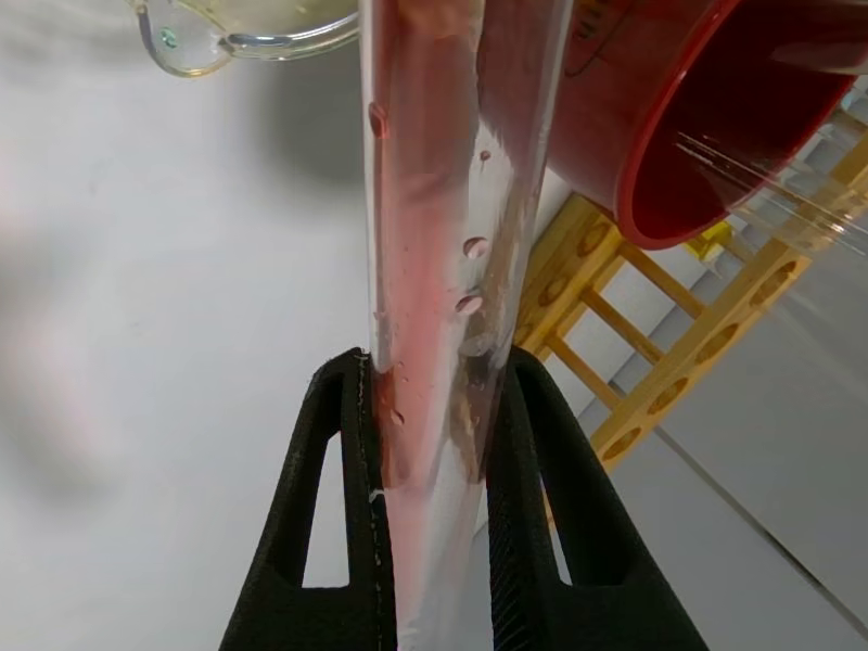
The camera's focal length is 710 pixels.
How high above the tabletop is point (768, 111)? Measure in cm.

8.4 centimetres

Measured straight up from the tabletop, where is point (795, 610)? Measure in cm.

20.8 centimetres

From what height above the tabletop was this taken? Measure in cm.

15.5 centimetres

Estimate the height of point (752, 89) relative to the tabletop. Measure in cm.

7.8 centimetres

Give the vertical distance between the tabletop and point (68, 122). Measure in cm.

0.0 centimetres

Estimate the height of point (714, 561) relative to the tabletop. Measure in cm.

15.5 centimetres

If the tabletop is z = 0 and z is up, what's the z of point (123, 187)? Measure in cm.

0.0 centimetres

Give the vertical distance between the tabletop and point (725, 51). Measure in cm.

6.6 centimetres

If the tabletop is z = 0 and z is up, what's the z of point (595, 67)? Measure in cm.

7.4 centimetres

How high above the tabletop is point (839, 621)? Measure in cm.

22.6 centimetres

